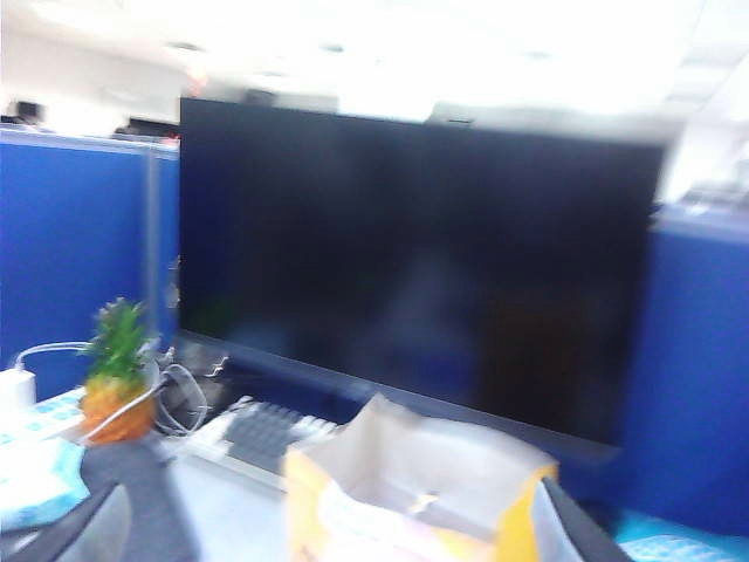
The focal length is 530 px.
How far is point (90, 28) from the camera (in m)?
4.276
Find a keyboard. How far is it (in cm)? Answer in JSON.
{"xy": [261, 434], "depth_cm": 80.8}
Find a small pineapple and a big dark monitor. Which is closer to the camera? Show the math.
Small pineapple: at (114, 391), depth ≈ 77.1 cm
Big dark monitor: at (410, 281), depth ≈ 64.6 cm
Depths: 64.6 < 77.1
Closer to the camera: big dark monitor
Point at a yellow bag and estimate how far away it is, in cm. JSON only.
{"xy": [410, 493], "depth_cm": 41.3}
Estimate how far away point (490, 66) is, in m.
3.873
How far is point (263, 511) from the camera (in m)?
0.712
